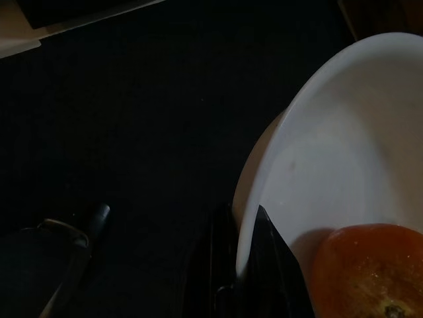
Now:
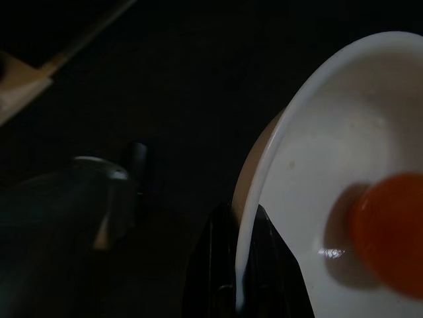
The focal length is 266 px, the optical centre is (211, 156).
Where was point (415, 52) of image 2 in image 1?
on the gripper
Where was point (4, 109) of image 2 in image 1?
out of view
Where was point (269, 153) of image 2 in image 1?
moved
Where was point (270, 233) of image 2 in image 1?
on the gripper
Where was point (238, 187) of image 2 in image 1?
on the gripper
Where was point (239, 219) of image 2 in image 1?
on the gripper
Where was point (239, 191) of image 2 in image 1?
on the gripper
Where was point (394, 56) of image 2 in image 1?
on the gripper
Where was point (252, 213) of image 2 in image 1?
on the gripper
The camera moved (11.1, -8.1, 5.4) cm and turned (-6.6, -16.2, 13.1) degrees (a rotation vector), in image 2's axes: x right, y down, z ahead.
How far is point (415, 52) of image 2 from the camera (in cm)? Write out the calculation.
In image 1: it moves with the camera, so can't triangulate
Depth ≈ 8.9 cm
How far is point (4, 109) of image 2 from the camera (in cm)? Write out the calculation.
In image 1: out of view, so can't triangulate
Depth ≈ 58.8 cm
